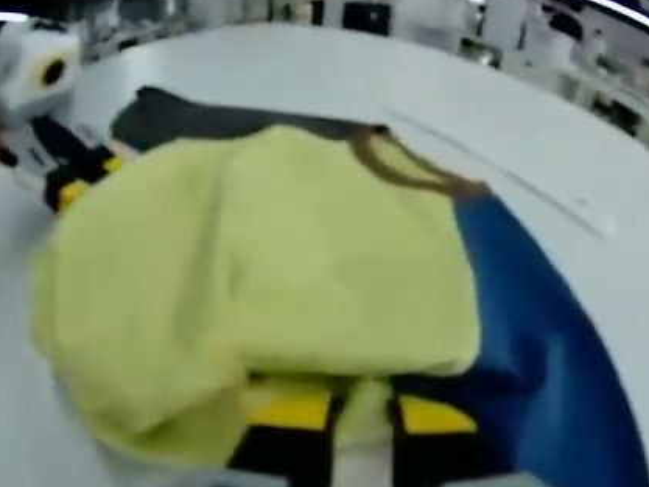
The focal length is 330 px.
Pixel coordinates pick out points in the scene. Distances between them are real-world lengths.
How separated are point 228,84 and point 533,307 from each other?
511mm

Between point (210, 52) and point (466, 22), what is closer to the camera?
point (210, 52)

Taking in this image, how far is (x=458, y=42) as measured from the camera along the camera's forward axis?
2.389 meters

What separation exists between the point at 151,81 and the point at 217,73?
149 millimetres

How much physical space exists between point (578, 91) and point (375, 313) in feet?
9.739

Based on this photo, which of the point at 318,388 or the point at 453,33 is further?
the point at 453,33

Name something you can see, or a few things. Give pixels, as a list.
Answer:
- garment (268, 263)

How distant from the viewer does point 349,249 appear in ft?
0.627

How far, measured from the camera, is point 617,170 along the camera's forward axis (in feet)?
1.069

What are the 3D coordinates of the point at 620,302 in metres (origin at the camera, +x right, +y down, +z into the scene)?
(0.208, 0.043, 0.159)

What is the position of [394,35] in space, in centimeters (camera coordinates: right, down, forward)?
(52.5, -169.6, 221.6)

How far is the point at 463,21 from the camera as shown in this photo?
1877 mm

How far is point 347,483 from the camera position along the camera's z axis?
0.329 feet

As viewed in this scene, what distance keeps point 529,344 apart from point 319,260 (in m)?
0.124

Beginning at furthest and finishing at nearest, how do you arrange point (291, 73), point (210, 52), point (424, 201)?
1. point (210, 52)
2. point (291, 73)
3. point (424, 201)

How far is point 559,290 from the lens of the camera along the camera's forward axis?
162 millimetres

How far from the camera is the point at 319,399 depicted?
0.350ft

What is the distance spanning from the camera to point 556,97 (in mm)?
614
